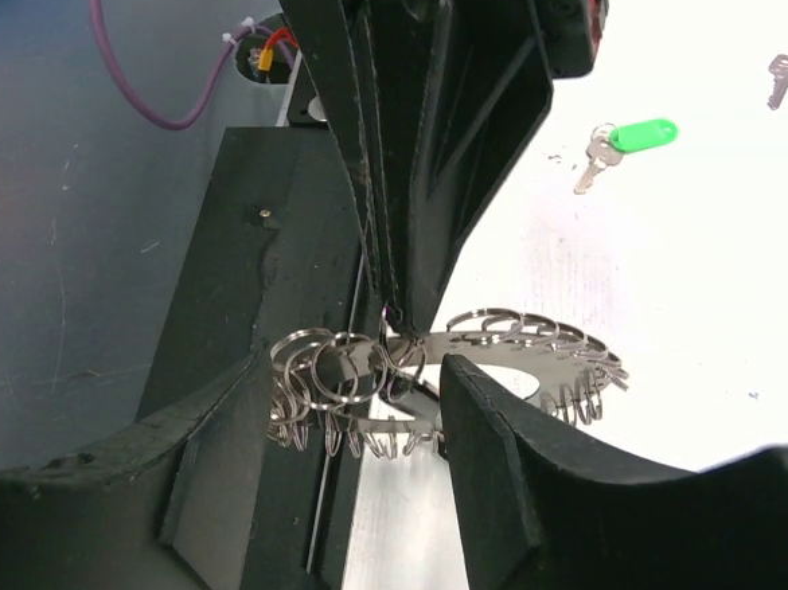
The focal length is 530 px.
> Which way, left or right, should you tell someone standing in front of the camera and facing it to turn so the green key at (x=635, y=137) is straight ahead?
left
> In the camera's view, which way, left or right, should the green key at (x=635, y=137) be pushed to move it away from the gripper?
right
